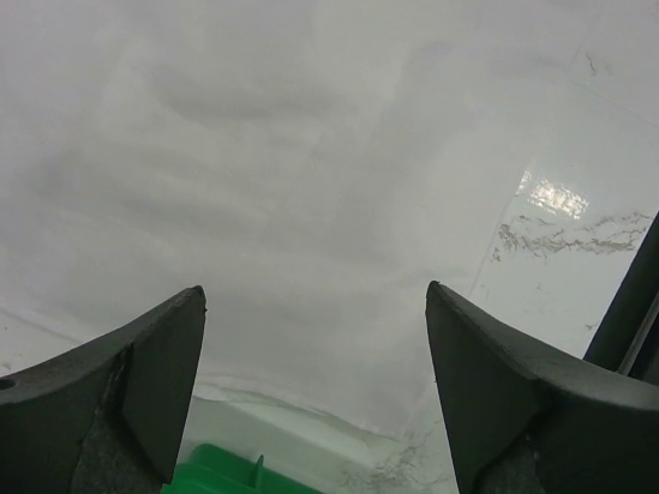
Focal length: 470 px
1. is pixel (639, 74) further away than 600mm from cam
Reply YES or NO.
NO
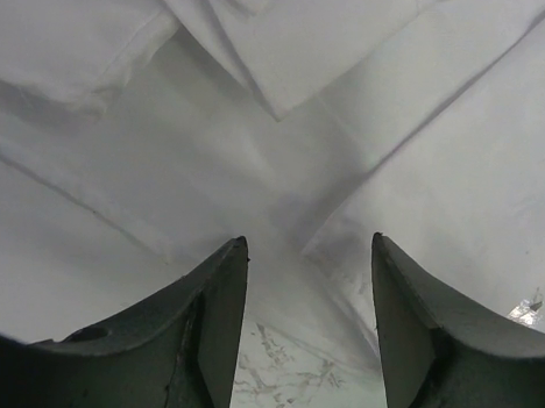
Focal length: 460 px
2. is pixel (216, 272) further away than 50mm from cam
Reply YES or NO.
YES
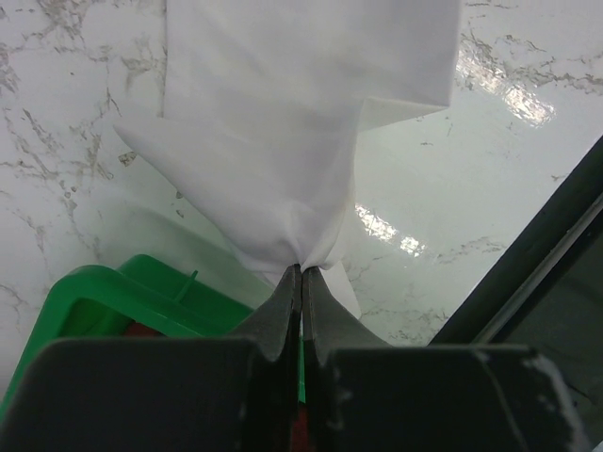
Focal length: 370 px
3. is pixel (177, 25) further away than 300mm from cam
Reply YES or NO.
NO
